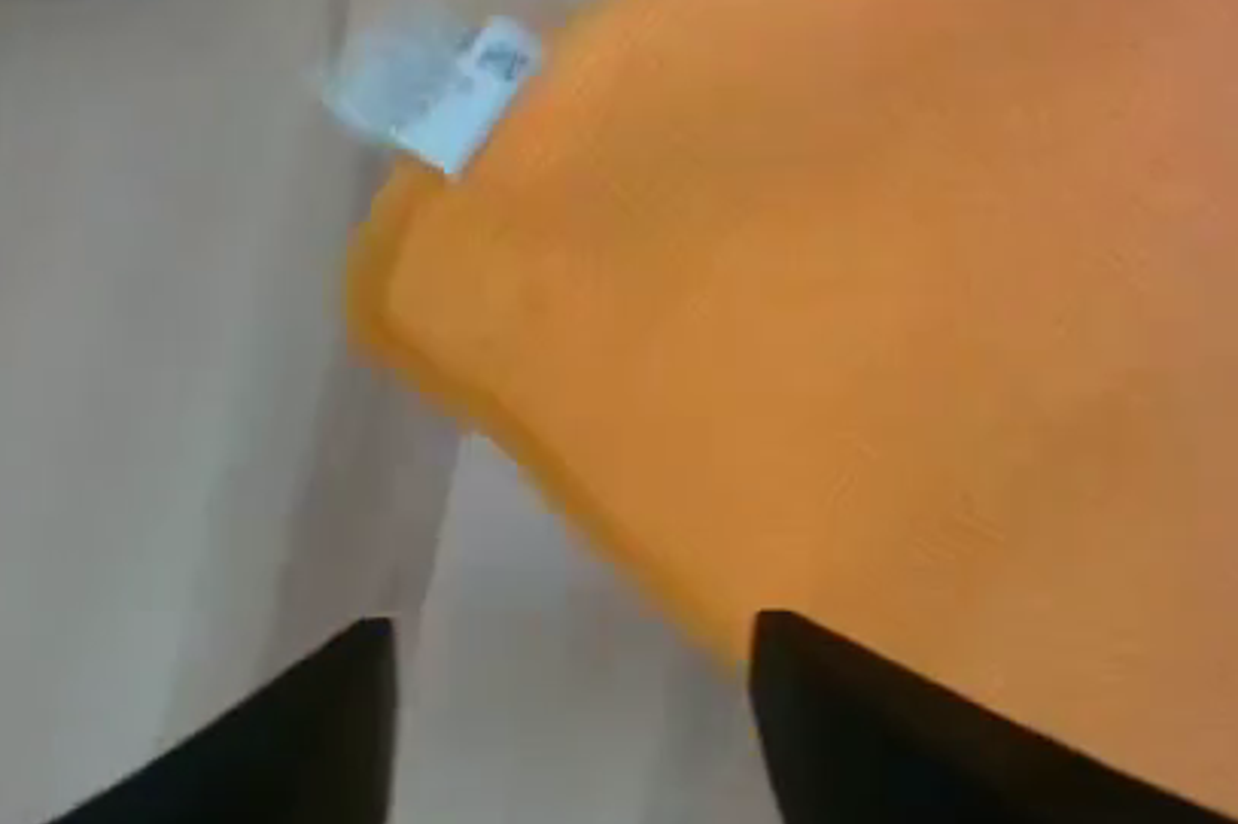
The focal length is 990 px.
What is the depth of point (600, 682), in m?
0.160
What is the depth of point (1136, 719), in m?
0.134
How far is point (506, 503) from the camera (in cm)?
16.4
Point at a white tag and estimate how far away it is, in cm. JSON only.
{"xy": [442, 83], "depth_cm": 16.7}
